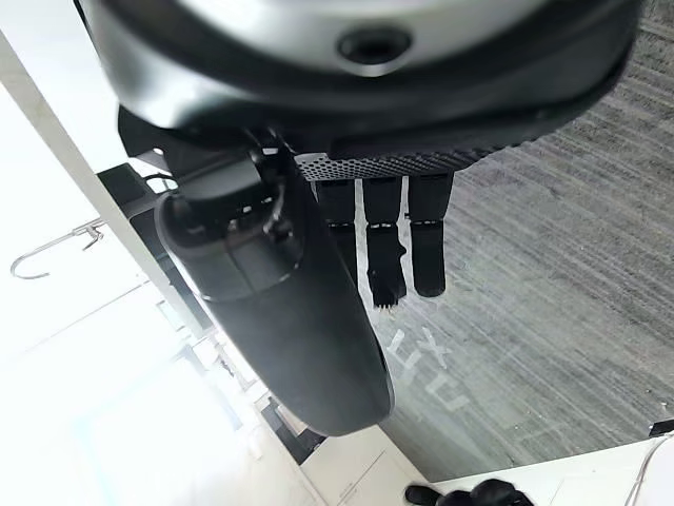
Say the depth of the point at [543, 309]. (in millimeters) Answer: Approximately 859 millimeters.
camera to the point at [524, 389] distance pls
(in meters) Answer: Looks like 1.113 meters.
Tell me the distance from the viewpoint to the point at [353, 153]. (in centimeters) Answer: Roughly 6.7 centimeters from the viewpoint.
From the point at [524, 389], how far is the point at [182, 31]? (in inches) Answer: Around 53.2 inches.
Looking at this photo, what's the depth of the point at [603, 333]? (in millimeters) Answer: Roughly 764 millimeters from the viewpoint.
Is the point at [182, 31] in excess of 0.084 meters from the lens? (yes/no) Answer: No
